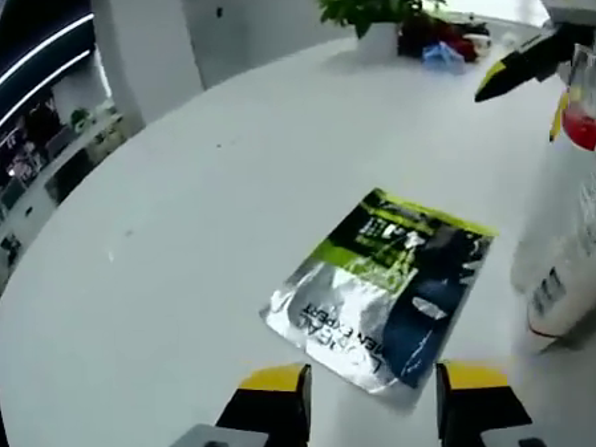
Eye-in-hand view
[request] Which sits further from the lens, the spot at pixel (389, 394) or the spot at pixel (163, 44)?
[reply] The spot at pixel (163, 44).
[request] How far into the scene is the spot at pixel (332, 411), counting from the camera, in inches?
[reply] ~5.3 inches.
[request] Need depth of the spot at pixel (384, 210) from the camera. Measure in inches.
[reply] ~9.5 inches.
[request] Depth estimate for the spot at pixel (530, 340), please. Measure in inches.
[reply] ~4.2 inches.
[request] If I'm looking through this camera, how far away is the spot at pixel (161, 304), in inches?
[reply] ~9.1 inches.
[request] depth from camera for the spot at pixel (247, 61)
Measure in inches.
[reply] ~98.0 inches.
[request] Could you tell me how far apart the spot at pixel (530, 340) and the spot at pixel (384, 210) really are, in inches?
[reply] ~6.4 inches.
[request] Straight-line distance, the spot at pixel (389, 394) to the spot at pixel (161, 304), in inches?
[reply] ~8.1 inches.
